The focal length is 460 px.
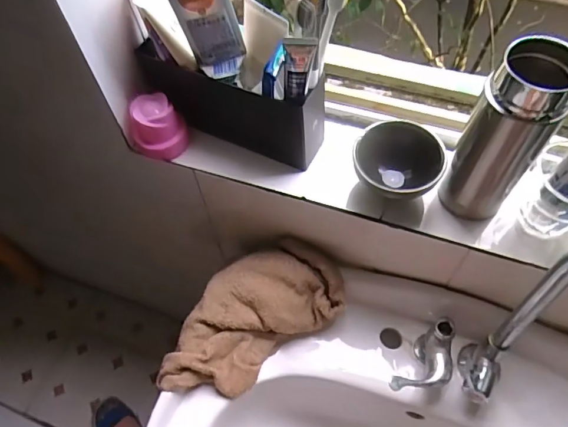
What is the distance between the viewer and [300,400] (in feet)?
1.890

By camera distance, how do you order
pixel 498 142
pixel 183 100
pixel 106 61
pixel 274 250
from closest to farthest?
1. pixel 498 142
2. pixel 106 61
3. pixel 183 100
4. pixel 274 250

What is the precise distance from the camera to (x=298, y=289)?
53.1 cm

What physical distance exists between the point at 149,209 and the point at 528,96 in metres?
1.040

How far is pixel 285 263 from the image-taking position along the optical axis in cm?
54.2

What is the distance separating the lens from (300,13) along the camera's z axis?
1.198ft

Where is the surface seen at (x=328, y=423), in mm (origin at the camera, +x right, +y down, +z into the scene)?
(58, 273, 595)

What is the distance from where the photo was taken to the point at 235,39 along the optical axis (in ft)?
1.405

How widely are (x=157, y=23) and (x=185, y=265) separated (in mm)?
848

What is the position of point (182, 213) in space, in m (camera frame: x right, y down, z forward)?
(-0.268, -0.001, 1.208)

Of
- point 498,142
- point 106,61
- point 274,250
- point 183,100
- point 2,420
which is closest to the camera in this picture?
point 498,142

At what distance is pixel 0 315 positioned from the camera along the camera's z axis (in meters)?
1.183

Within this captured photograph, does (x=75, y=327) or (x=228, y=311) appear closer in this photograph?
(x=228, y=311)

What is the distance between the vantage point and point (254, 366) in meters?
0.524

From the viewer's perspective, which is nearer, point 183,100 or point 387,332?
point 183,100

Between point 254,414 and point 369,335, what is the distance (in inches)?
6.58

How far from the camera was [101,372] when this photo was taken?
44.70 inches

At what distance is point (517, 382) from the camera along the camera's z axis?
0.510 meters

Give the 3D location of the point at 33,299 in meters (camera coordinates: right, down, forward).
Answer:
(-0.656, 0.226, 1.197)

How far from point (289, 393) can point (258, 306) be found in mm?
130

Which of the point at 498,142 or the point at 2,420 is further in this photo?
the point at 2,420

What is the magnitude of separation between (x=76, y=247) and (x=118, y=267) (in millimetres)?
130

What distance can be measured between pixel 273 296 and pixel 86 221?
883 millimetres
